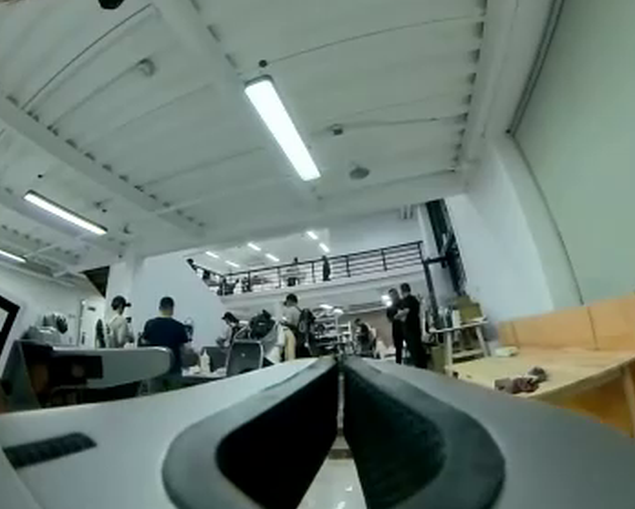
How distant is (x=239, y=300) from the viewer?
16.247 ft

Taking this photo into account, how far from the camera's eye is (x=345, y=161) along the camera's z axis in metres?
2.90

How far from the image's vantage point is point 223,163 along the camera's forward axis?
2.78 metres

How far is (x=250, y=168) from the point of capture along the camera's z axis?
292.0 centimetres

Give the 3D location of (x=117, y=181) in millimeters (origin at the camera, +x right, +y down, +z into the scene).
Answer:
(-2323, -789, 2767)

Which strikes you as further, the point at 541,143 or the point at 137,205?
the point at 137,205

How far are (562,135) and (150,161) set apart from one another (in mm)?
3649

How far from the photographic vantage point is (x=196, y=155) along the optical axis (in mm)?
2607

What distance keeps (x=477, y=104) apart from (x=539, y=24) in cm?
92.6

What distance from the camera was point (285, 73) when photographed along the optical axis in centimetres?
179.3

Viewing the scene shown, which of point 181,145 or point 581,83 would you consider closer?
point 581,83

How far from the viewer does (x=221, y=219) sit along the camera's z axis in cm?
404.0

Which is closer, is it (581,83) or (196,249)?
(581,83)

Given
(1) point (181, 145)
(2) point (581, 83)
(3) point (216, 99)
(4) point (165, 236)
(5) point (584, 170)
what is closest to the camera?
(2) point (581, 83)

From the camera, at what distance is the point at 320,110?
2.17 m

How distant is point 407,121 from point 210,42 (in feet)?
5.95

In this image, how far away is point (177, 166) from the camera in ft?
9.00

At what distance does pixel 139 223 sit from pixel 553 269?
4978 mm

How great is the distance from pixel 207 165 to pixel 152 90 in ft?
3.44

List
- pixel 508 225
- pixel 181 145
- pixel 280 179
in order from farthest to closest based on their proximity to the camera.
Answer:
pixel 280 179 > pixel 181 145 > pixel 508 225

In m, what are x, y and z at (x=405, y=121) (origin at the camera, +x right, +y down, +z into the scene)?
(0.832, -1.257, 2.336)

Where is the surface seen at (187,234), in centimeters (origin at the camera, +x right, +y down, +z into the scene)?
(-203.7, -28.6, 411.9)

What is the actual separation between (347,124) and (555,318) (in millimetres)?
2337
